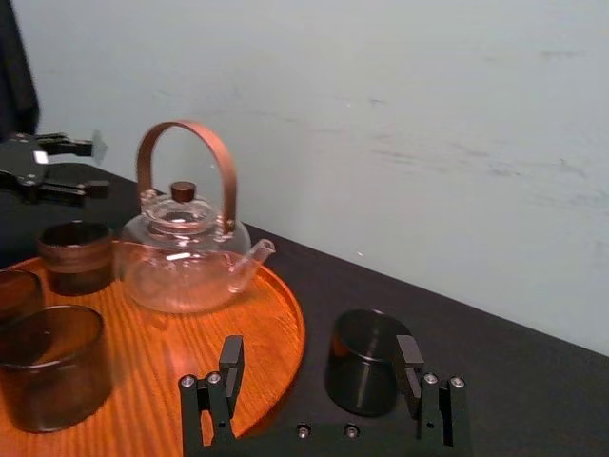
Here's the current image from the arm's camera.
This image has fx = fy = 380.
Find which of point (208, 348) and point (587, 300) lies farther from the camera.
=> point (587, 300)
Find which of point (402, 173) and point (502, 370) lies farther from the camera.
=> point (402, 173)
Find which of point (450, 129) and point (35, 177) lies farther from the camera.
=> point (450, 129)
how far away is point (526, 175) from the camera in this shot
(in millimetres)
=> approx. 415 mm
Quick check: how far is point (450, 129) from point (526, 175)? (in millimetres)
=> approx. 100 mm
